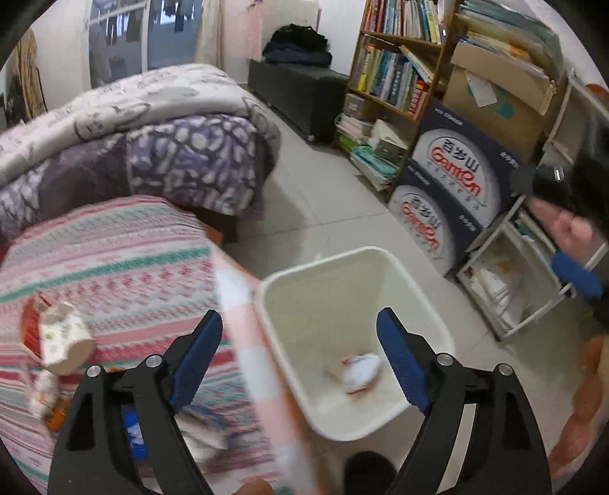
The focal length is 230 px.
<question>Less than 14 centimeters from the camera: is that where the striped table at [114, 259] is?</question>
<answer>No.</answer>
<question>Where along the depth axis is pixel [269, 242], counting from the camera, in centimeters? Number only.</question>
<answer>69.2</answer>
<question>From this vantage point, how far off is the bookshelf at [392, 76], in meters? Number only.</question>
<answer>0.707</answer>
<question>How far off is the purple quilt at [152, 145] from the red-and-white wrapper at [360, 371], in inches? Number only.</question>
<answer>24.1</answer>
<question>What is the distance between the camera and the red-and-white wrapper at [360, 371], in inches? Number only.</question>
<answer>16.4</answer>
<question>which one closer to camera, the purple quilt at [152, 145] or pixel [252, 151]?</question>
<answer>purple quilt at [152, 145]</answer>
